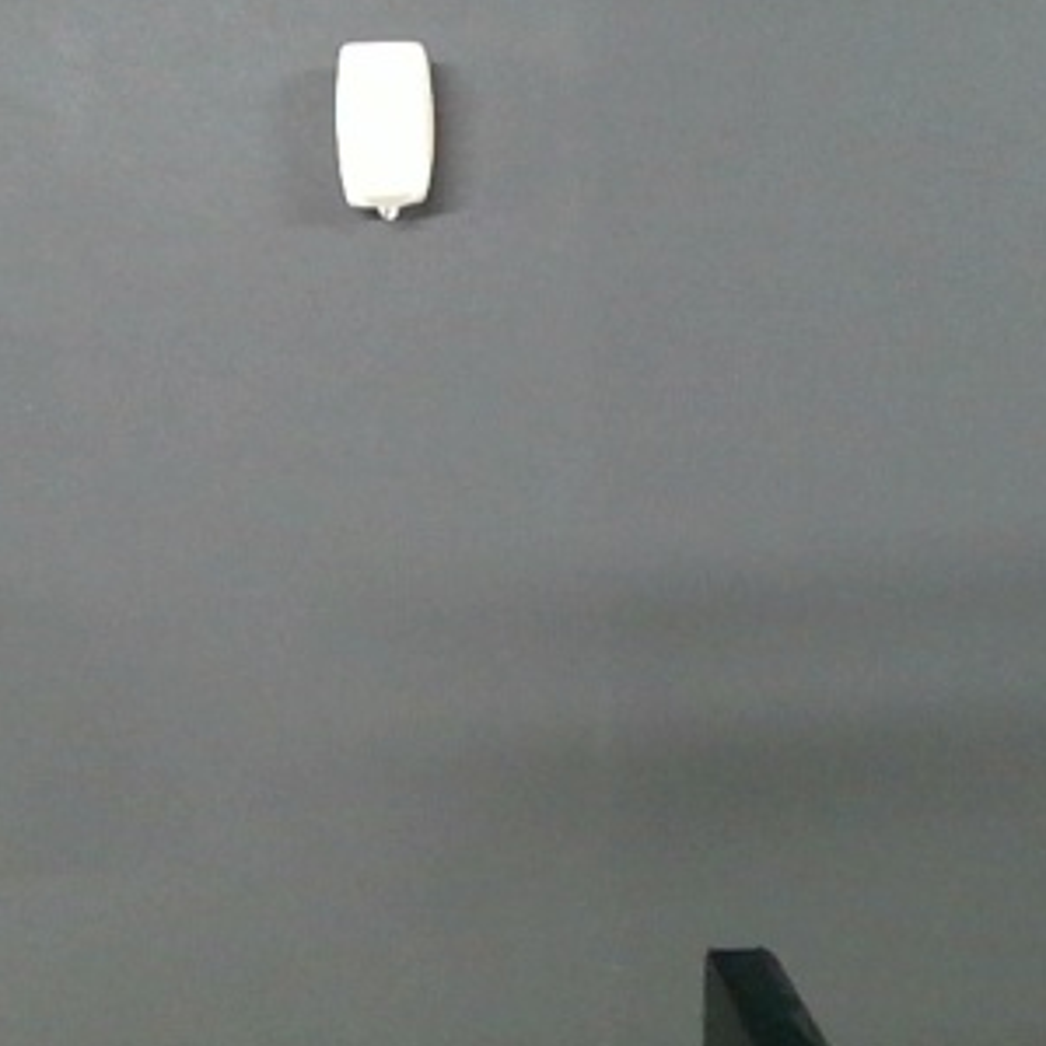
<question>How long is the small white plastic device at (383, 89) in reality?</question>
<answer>Looks like 6.7 cm.</answer>
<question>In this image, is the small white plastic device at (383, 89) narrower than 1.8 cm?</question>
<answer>No.</answer>
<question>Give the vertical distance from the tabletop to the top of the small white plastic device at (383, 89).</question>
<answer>It reaches 3.8 cm.</answer>
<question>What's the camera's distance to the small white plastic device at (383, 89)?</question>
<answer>The camera is 53.0 cm from the small white plastic device at (383, 89).</answer>
